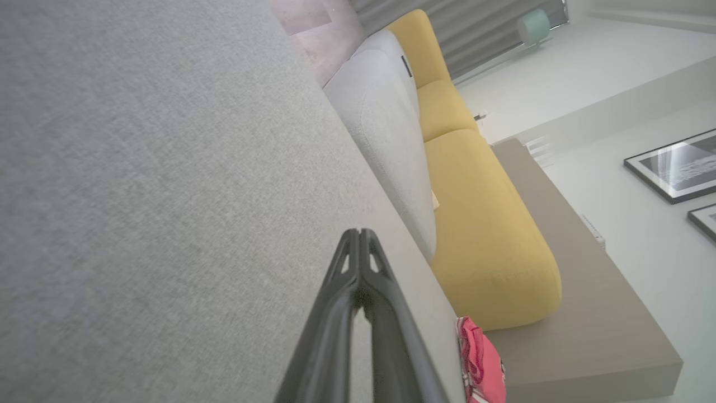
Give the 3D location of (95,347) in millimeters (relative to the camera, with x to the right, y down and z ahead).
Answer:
(-106, 55, 104)

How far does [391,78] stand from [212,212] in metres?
1.166

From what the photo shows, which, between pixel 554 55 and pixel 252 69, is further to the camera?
pixel 554 55

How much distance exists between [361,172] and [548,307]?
2.808ft

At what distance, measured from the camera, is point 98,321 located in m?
0.107

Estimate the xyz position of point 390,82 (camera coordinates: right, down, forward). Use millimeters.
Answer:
(129, -518, 1079)

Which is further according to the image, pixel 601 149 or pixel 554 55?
pixel 554 55

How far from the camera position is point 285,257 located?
20.3cm

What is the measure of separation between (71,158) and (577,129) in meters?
2.377

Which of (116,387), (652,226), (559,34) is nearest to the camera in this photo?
(116,387)

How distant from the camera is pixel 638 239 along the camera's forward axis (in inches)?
48.24

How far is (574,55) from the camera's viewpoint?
2.308 meters

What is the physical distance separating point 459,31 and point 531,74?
46.96 inches

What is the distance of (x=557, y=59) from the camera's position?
7.974 ft

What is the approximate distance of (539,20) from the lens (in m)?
2.552

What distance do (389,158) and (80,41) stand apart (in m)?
0.631

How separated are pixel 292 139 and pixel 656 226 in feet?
5.808

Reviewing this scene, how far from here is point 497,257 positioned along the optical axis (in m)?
0.855

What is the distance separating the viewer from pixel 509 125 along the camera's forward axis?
199.2cm

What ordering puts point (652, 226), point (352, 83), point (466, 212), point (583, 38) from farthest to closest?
point (583, 38)
point (652, 226)
point (466, 212)
point (352, 83)

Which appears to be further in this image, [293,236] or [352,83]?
[352,83]

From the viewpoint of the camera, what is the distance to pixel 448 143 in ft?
5.166

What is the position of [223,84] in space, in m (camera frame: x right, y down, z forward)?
(-0.102, -0.097, 0.205)
